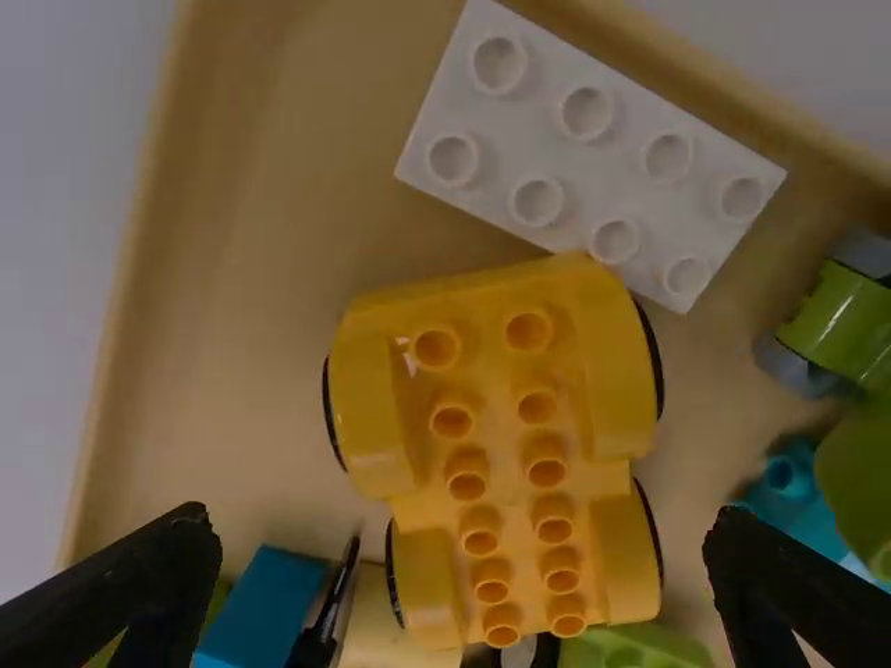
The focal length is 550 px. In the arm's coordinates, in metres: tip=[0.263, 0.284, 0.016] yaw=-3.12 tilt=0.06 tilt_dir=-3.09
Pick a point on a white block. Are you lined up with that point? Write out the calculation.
White block: pixel (533, 138)
Where the gripper would land: (455, 478)
Gap right in the image ≈ 0.015 m
Gap up in the image ≈ 0.063 m
Image right, in the arm's axes = (cos(yaw), sin(yaw)) = (cos(-3.12), sin(-3.12)) = (-1.000, -0.022)
Image up, in the arm's axes = (-sin(yaw), cos(yaw)) = (0.022, -1.000)
Move = gap right × image right + gap up × image up = 0.015 × (-1.000, -0.022) + 0.063 × (0.022, -1.000) = (-0.014, -0.063) m
Target = tip + move = (0.263, 0.284) + (-0.014, -0.063) = (0.249, 0.221) m
Distance to move = √((-0.014)² + (-0.063)²) = 0.065 m
Lined up (within 0.02 m)? 0.065 ≥ 0.02, so no
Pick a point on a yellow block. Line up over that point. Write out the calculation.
Yellow block: pixel (493, 393)
Where the gripper would land: (455, 478)
Gap right in the image ≈ 0.007 m
Gap up in the image ≈ 0.019 m
Image right, in the arm's axes = (cos(yaw), sin(yaw)) = (cos(-3.12), sin(-3.12)) = (-1.000, -0.022)
Image up, in the arm's axes = (-sin(yaw), cos(yaw)) = (0.022, -1.000)
Move = gap right × image right + gap up × image up = 0.007 × (-1.000, -0.022) + 0.019 × (0.022, -1.000) = (-0.007, -0.019) m
Target = tip + move = (0.263, 0.284) + (-0.007, -0.019) = (0.256, 0.265) m
Distance to move = √((-0.007)² + (-0.019)²) = 0.02025 m
Lined up before moving (within 0.02 m)? 0.02025 ≥ 0.02, so no
